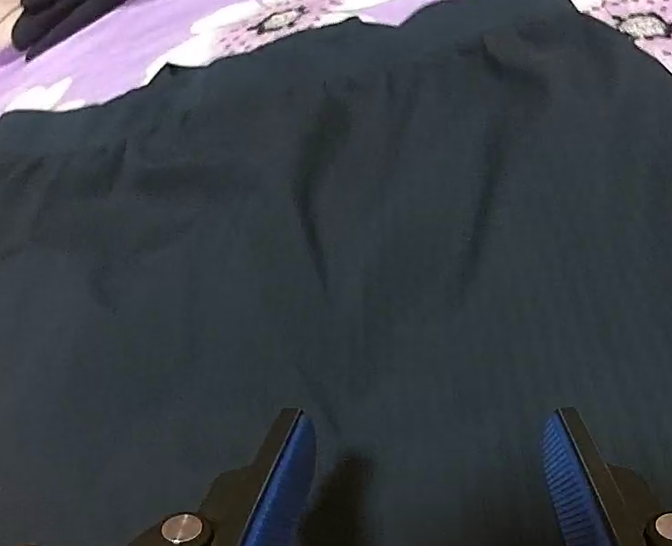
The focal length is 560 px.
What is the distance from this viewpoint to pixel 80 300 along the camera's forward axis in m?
0.234

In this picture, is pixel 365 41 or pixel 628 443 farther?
pixel 365 41

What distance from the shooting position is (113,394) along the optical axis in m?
0.192

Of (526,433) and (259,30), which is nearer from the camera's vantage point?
(526,433)

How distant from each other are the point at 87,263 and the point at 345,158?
0.133 m

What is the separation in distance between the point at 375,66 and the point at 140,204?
14.1 cm

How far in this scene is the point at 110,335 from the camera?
21.2 centimetres

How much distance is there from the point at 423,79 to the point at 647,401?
0.626 feet

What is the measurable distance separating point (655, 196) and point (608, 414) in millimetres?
78

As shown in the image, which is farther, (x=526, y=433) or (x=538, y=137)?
(x=538, y=137)

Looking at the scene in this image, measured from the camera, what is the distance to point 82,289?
0.238 meters

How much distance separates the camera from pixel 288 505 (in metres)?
0.097

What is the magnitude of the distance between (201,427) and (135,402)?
1.26 inches

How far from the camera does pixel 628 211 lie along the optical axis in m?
0.162

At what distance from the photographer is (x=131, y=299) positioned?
221 millimetres

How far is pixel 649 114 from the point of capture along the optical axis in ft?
0.594

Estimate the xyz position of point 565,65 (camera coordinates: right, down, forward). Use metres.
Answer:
(0.096, -0.091, 0.216)

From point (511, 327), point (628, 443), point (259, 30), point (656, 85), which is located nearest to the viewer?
point (628, 443)

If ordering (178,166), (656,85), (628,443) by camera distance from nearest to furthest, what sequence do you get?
(628,443) < (656,85) < (178,166)

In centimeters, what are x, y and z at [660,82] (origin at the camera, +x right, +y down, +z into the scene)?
(12.9, -8.0, 19.1)

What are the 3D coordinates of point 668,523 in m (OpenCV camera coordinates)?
(0.049, 0.039, 0.067)

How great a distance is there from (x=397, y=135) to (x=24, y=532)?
8.58 inches

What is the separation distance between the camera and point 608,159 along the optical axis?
17.6 centimetres
